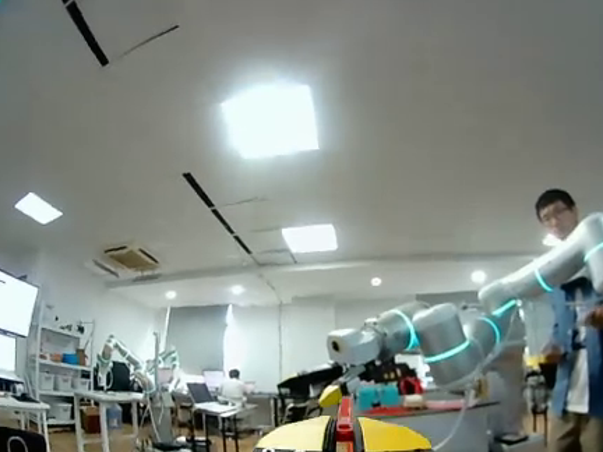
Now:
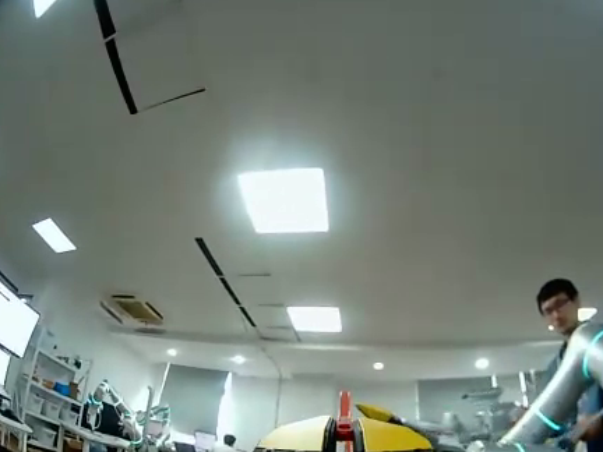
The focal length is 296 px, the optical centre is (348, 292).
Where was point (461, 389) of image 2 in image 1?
[460, 301]
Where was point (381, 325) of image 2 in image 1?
[377, 240]
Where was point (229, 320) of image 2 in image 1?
[224, 251]
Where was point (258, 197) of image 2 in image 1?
[244, 123]
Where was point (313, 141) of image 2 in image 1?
[297, 62]
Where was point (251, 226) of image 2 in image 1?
[239, 153]
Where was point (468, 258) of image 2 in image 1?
[461, 170]
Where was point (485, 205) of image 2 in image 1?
[476, 118]
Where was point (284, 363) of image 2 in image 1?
[282, 287]
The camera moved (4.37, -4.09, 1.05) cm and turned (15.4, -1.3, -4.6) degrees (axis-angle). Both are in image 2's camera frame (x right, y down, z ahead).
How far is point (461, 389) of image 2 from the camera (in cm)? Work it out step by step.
Same point in image 1: (460, 301)
Lens distortion: too large to triangulate
Depth by eye ≈ 491.2 cm
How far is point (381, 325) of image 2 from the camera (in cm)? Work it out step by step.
Same point in image 1: (377, 240)
Lens distortion: small
Without the rotation = (377, 240) rotated by (-15.4, 1.3, 4.6) degrees = (384, 323)
Parallax in x = 384 - 381 = 3 px, too small to triangulate
Depth by eye ≈ 361.2 cm
